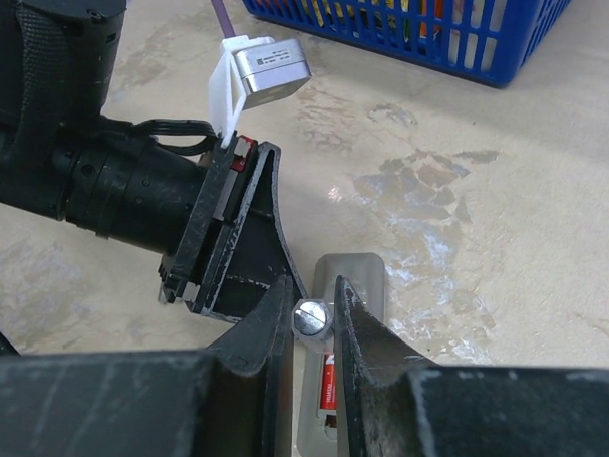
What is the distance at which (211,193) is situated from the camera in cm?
20.1

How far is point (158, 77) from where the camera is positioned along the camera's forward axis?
18.76 inches

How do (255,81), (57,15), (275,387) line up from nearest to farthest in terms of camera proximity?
(275,387) → (57,15) → (255,81)

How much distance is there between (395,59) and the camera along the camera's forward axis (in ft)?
1.280

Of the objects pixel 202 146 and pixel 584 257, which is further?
pixel 584 257

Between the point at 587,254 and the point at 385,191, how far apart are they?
145 mm

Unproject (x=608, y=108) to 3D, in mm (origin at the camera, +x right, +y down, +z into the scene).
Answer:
(240, -94, 302)

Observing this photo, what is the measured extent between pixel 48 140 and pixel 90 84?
0.030 metres

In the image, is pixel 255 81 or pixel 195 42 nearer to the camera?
pixel 255 81

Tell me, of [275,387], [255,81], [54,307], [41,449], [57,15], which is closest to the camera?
[41,449]

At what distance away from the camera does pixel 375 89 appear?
37.6 centimetres

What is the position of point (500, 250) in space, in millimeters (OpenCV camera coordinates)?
(135, 15, 267)

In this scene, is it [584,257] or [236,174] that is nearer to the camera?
[236,174]

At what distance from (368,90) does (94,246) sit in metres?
0.293

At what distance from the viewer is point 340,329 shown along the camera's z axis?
0.096 metres

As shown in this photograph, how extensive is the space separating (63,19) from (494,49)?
29.8 cm

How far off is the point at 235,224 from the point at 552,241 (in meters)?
0.212

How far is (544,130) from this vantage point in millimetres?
307

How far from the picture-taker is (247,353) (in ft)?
0.258

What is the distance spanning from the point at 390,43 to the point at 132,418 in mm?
406

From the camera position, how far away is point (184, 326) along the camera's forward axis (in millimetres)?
300

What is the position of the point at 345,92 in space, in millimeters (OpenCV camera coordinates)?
(40, -131, 384)

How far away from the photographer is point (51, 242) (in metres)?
0.382
